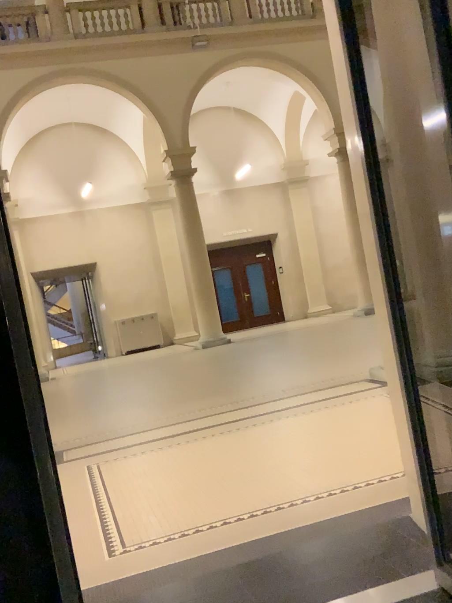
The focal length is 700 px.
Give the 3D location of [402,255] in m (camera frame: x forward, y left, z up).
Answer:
(2.74, -0.69, 0.18)

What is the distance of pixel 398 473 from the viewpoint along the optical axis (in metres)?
4.08

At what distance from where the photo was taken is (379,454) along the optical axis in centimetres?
455

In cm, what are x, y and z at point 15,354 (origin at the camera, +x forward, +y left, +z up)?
(207, 62, -16)

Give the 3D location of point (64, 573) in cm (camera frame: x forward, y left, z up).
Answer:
(213, 49, -83)

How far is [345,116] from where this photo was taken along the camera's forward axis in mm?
2705

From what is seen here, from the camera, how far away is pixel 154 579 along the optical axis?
10.4 ft

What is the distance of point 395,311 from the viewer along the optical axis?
2.74 m

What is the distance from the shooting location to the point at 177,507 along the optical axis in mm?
4283

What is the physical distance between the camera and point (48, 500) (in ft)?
7.42

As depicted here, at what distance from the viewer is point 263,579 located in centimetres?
301

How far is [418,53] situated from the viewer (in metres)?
2.38
